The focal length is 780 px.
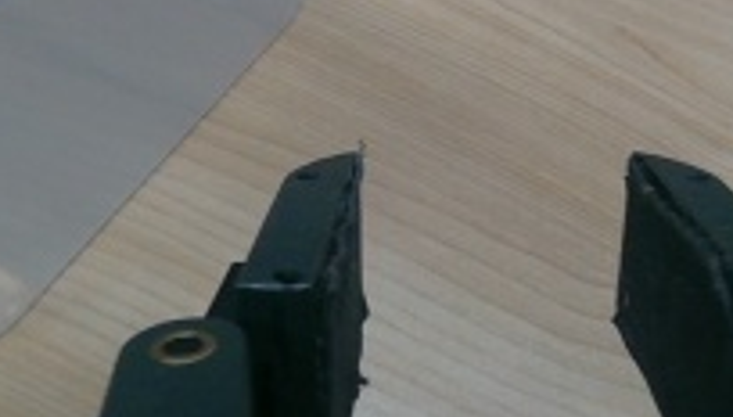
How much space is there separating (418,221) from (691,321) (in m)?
0.144

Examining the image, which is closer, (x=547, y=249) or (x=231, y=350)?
(x=231, y=350)

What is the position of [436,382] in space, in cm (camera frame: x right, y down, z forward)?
(1.8, 4.4, 20.0)

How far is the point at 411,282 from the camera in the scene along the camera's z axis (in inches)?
8.43

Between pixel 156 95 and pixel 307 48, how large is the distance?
0.202 feet

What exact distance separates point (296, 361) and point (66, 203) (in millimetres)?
143

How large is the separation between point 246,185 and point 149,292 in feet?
0.133

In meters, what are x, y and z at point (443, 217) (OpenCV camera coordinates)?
(0.023, 0.002, 0.224)

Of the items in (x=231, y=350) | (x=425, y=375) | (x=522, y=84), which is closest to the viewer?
(x=231, y=350)

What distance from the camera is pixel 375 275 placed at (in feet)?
0.704

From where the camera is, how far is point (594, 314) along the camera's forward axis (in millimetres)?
211

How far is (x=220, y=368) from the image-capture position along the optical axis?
0.225ft

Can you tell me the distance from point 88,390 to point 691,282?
158 millimetres

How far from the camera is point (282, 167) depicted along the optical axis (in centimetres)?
23.2

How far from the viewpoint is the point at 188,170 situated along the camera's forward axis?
0.230 m

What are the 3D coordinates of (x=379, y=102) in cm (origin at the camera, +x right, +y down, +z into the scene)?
(0.4, -3.3, 24.5)

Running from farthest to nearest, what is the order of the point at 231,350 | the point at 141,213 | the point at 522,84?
the point at 522,84 → the point at 141,213 → the point at 231,350

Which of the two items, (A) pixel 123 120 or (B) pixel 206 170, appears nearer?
(A) pixel 123 120

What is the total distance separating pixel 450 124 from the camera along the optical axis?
24.2 cm

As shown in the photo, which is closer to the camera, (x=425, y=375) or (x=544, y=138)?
(x=425, y=375)

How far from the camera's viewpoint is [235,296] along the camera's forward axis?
0.077 meters

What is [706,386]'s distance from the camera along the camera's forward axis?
0.078 metres

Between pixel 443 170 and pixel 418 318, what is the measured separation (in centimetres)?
4.8
